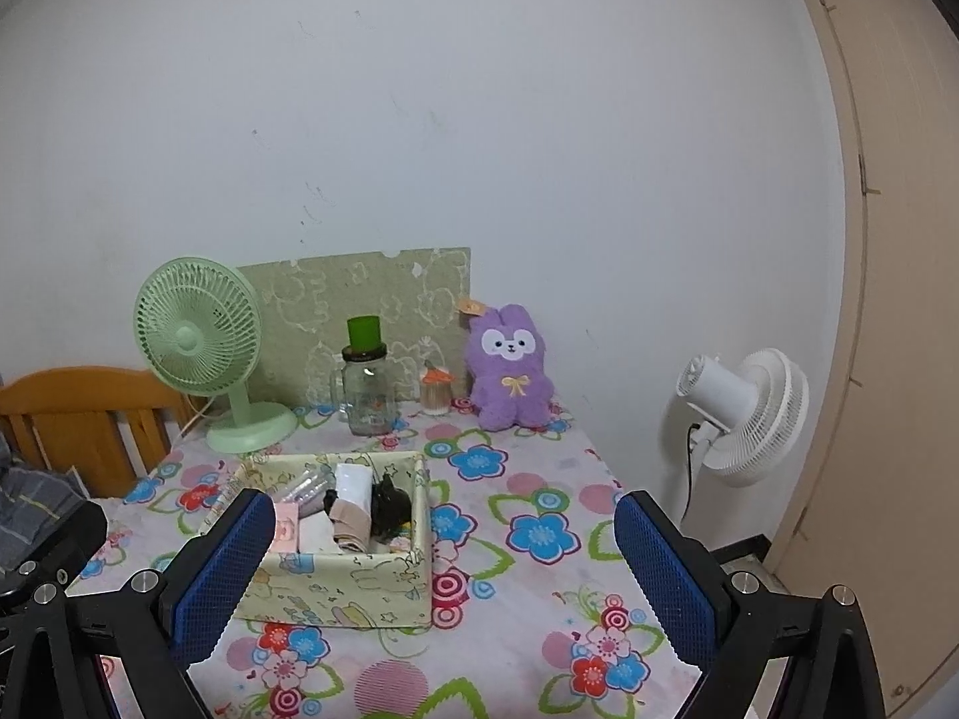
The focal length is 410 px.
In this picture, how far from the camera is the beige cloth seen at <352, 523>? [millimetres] Approximately 294 millimetres.
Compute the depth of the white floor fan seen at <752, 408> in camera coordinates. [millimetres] Depth: 610 millimetres.
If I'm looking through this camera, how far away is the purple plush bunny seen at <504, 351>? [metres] It's about 0.662 metres away.
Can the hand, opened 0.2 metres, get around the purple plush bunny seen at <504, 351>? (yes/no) Yes.
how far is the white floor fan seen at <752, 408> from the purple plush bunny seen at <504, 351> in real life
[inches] It comes to 19.5 inches.
